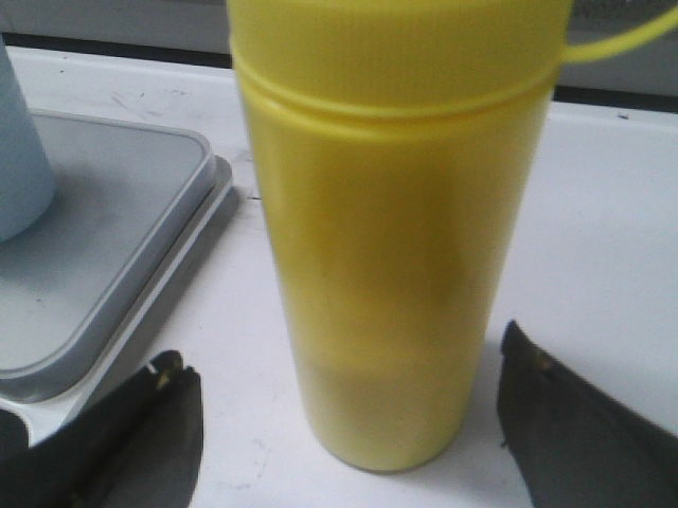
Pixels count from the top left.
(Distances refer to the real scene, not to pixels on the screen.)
How far is pixel [557, 221] located from pixel [81, 395]?
Answer: A straight line from pixel [557, 221] to pixel [81, 395] would be 8.8 inches long.
Camera-to-pixel [529, 464] range?
Answer: Along the camera's viewing axis, pixel [529, 464] is 3.9 inches out.
How far into the scene is pixel [52, 176], counting from the camera?
Answer: The distance from the camera to pixel [52, 176] is 9.1 inches.
